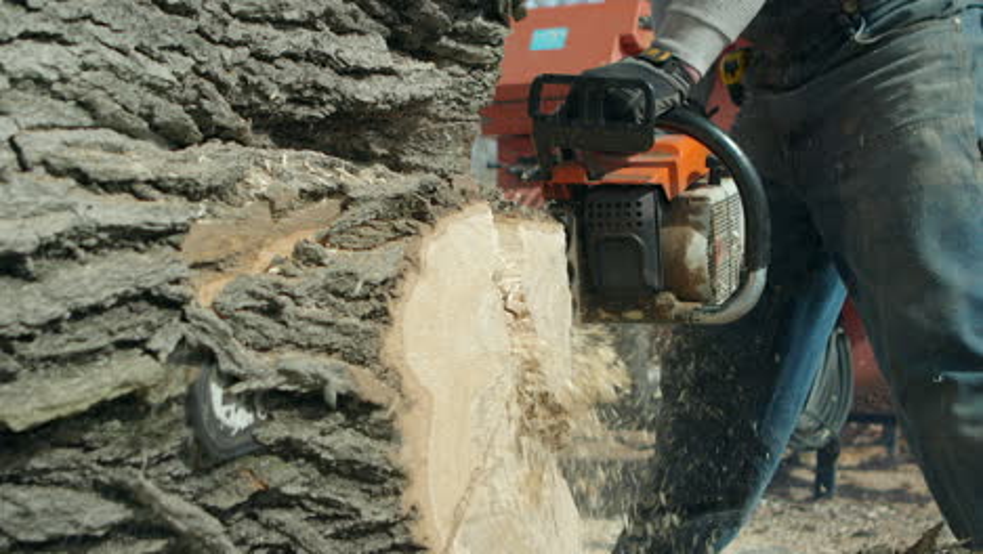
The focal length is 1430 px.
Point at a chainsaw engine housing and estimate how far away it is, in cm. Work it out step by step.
Location: (656, 250)
Edges: (580, 267), (742, 227)
Size in the image = sqrt((742 - 580)**2 + (267 - 227)**2) = 167 px
True size ~ 19.2 cm
Distance from the camera = focal length * true size / size in the image = 1430 * 19.2 / 167 = 164.4 cm
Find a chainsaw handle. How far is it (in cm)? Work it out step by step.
Location: (748, 206)
Edges: (694, 110), (750, 309)
Size in the image = sqrt((750 - 694)**2 + (309 - 110)**2) = 207 px
True size ~ 23.3 cm
Distance from the camera = focal length * true size / size in the image = 1430 * 23.3 / 207 = 161.0 cm
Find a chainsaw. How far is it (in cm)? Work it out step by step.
Location: (650, 206)
Edges: (540, 76), (742, 315)
Size in the image = sqrt((742 - 540)**2 + (315 - 76)**2) = 313 px
True size ~ 35.6 cm
Distance from the camera = focal length * true size / size in the image = 1430 * 35.6 / 313 = 162.6 cm
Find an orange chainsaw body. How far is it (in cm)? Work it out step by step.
Location: (635, 168)
Edges: (542, 183), (708, 154)
Size in the image = sqrt((708 - 542)**2 + (183 - 154)**2) = 169 px
True size ~ 19.1 cm
Distance from the camera = focal length * true size / size in the image = 1430 * 19.1 / 169 = 161.6 cm
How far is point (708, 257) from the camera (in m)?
1.659
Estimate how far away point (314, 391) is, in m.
1.300
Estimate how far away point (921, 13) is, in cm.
162.6
